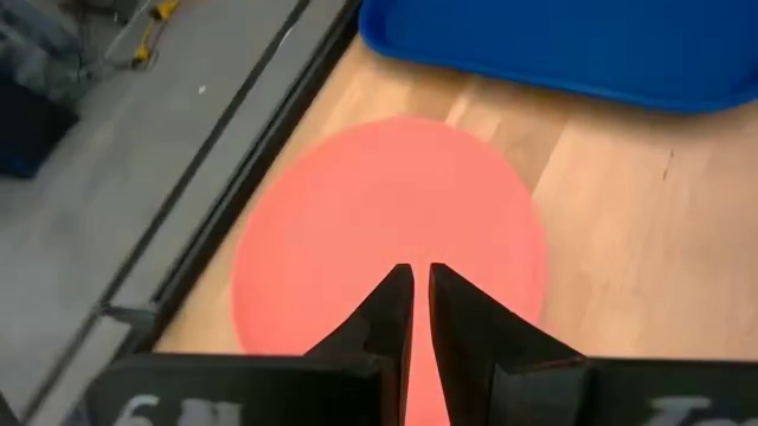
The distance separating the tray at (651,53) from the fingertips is 328 millimetres.
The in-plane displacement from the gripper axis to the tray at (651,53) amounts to 209 millimetres to the right and 75 millimetres up.
